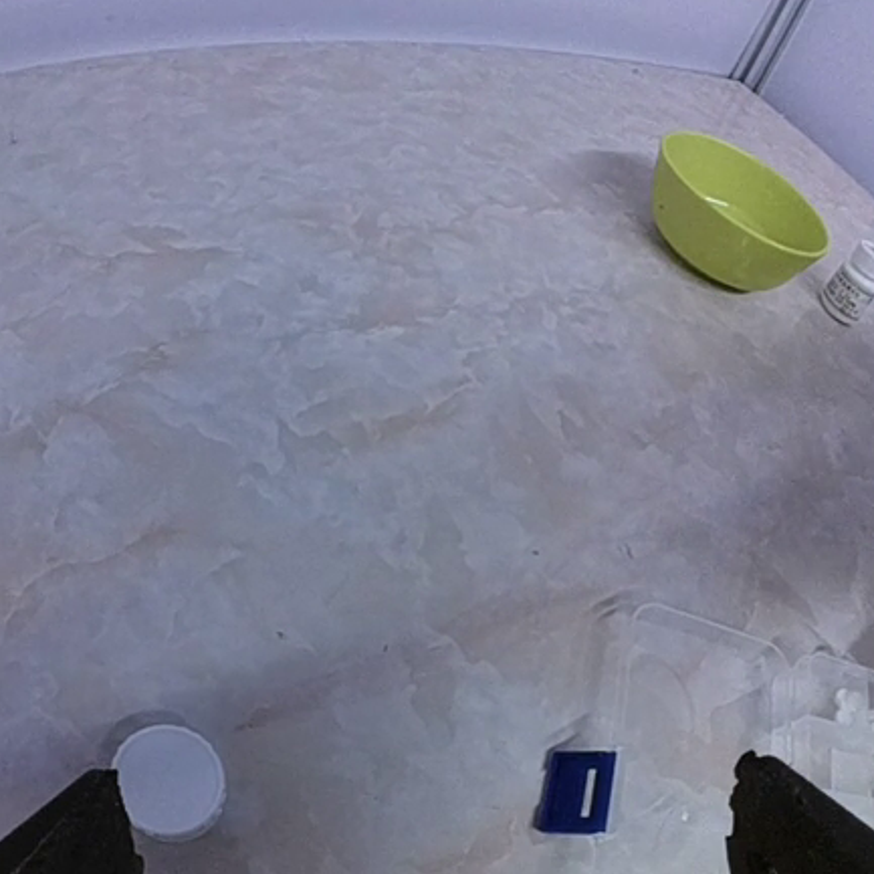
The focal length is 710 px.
Operator: Which is closer to your fingertips, the small white bottle at (852, 287) or the green bowl at (705, 221)?
Robot: green bowl
Operator: Figure out whether the round white cap at (170, 770) lies left or right of the hand.
Robot: left
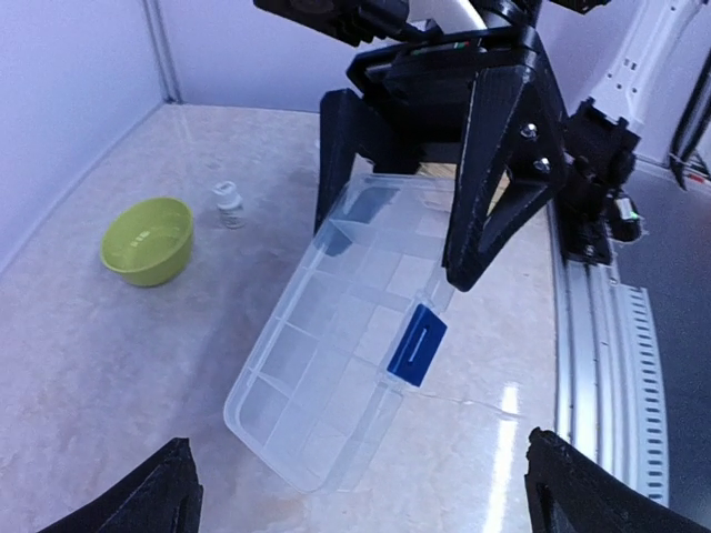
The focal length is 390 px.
Operator: Which is closer to your fingertips, the lid at (353, 330) or the small white bottle at (230, 204)?
Robot: lid
Operator: Figure out whether the blue latch at (411, 361) lies left or right of the hand.
Robot: right
